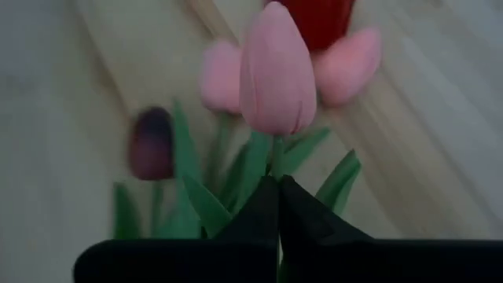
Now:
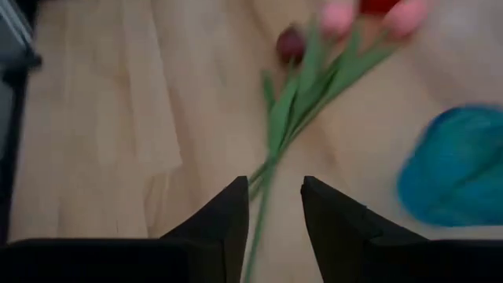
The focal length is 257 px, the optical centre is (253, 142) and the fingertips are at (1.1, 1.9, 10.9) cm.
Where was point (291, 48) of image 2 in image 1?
[152, 163]
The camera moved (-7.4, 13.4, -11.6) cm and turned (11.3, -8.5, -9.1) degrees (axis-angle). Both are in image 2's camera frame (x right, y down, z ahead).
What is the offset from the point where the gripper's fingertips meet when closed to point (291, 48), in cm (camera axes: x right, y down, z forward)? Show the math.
Match in image 1: (152, 163)
Lens distortion: small
Corrected for the turn = (152, 163) rotated by (-11.3, 8.5, 9.1) degrees = (186, 200)
Parallax in y = 200 - 48 = 152 px
Pixels from centre = 200 - 142 = 58 px
Depth = (focal length · move down - pixels from centre · move ahead) / parallax = (257 · 13.4 - 58 · (-11.6)) / 152 = (3443.8 - (-672.8)) / 152 = 4116.6 / 152 = 27.1 cm
Right of the camera = (x - centre x) · depth / focal length = (291 - 253) · 27.1 / 257 = 4.0 cm
Down from the camera = (y - centre y) · depth / focal length = (48 - 142) · 27.1 / 257 = -9.9 cm
From the fingertips = (right, down, depth) - fingertips = (4.0, -9.9, 27.1) - (1.1, 1.9, 10.9) = (2.9, -11.8, 16.2) cm
Between the fingers? no
